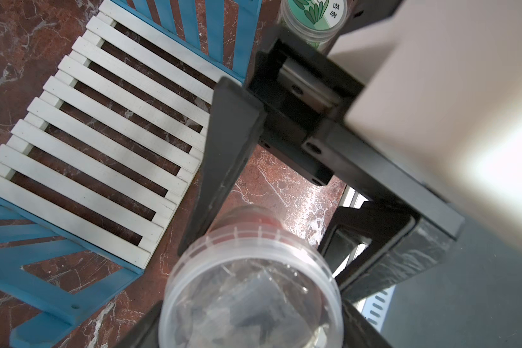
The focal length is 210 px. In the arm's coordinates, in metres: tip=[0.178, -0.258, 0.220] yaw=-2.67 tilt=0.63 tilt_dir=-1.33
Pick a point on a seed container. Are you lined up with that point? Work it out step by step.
Seed container: at (252, 316)
Spot straight below the gripper: (251, 310)
Error right in the picture: about -0.002 m
Error up in the picture: about 0.003 m
Picture right, in the arm's axes = (cos(yaw), sin(yaw)) = (cos(-2.67), sin(-2.67)) = (-0.891, -0.454)
Picture up, in the arm's axes = (-sin(yaw), cos(yaw)) = (0.454, -0.891)
Move = error right * picture right + error up * picture up = -0.002 * (-0.891, -0.454) + 0.003 * (0.454, -0.891) = (0.003, -0.002) m
New position = tip + move = (0.178, -0.258) + (0.003, -0.002) = (0.181, -0.260) m
Length of the move = sqrt(0.003^2 + (-0.002)^2) = 0.004 m
Lined up (within 0.02 m)? 0.004 < 0.02, so yes
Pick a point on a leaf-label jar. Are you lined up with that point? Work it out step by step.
Leaf-label jar: at (312, 16)
Spot straight below the gripper: (251, 310)
Error right in the picture: about 0.097 m
Error up in the picture: about 0.270 m
Picture right, in the arm's axes = (cos(yaw), sin(yaw)) = (cos(-2.67), sin(-2.67)) = (-0.891, -0.454)
Picture up, in the arm's axes = (-sin(yaw), cos(yaw)) = (0.454, -0.891)
Move = error right * picture right + error up * picture up = 0.097 * (-0.891, -0.454) + 0.270 * (0.454, -0.891) = (0.036, -0.285) m
New position = tip + move = (0.178, -0.258) + (0.036, -0.285) = (0.214, -0.543) m
Length of the move = sqrt(0.036^2 + (-0.285)^2) = 0.287 m
Lined up (within 0.02 m)? 0.287 >= 0.02, so no
